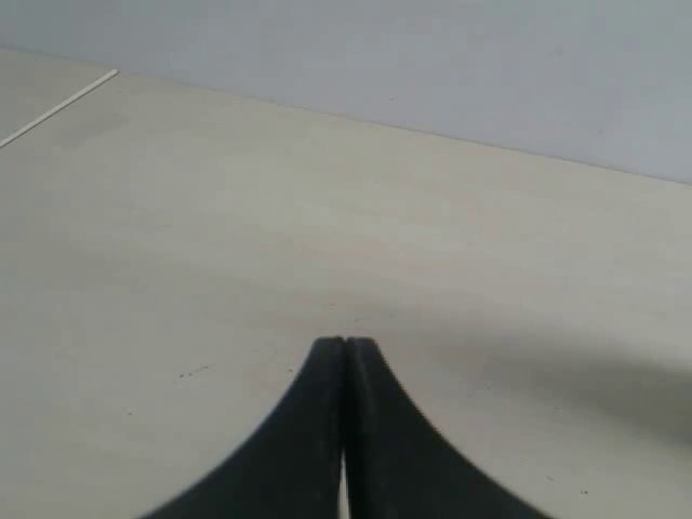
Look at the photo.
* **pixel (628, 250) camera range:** 51.2 cm
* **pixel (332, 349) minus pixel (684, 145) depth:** -52.0 cm
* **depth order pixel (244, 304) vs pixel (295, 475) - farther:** Pixel (244, 304)
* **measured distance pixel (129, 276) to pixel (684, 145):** 61.9 cm
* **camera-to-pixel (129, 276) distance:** 38.5 cm
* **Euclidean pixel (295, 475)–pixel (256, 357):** 28.3 cm
